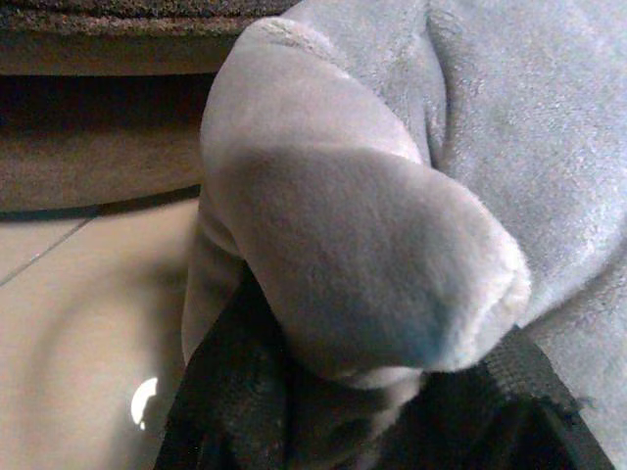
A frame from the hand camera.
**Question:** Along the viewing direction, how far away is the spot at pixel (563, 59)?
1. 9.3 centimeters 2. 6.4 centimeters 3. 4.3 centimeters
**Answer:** 1

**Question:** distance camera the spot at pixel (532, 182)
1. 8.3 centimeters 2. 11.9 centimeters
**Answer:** 1

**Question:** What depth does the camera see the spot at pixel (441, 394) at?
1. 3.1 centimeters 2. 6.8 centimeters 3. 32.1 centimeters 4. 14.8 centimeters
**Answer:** 2

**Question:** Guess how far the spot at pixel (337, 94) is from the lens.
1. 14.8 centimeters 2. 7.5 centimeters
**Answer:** 2

